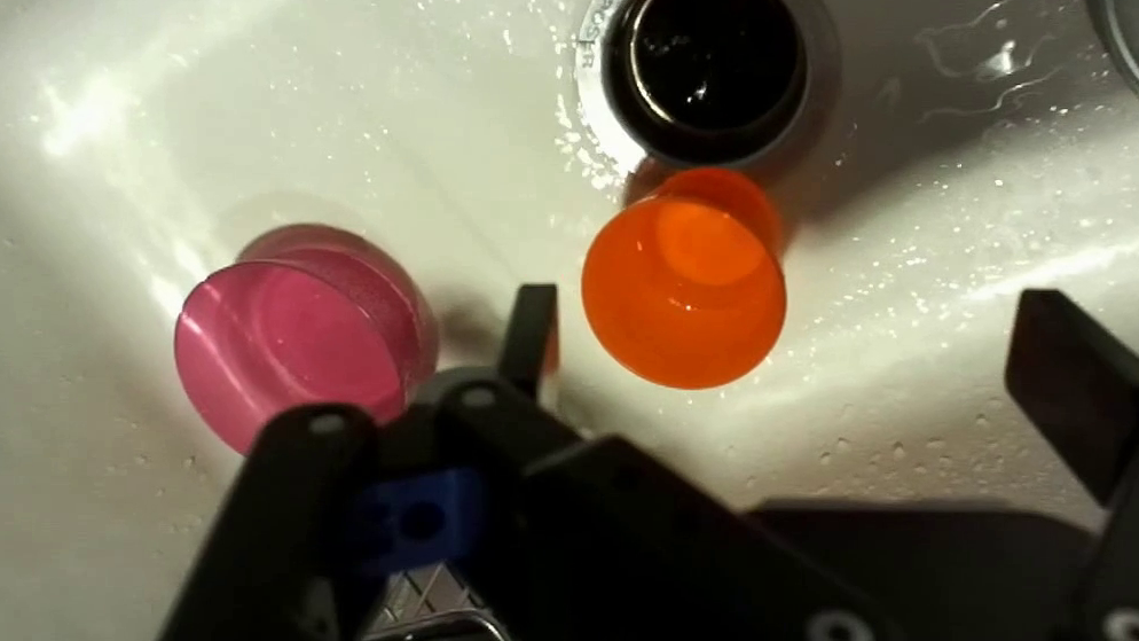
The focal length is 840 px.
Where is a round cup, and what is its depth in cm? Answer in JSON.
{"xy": [305, 327], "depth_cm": 45.1}
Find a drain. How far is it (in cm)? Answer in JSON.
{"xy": [707, 46], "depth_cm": 36.1}
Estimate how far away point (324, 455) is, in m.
0.101
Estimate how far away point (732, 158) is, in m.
0.375
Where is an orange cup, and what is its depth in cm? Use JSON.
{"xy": [682, 270], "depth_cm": 35.1}
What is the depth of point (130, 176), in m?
0.434
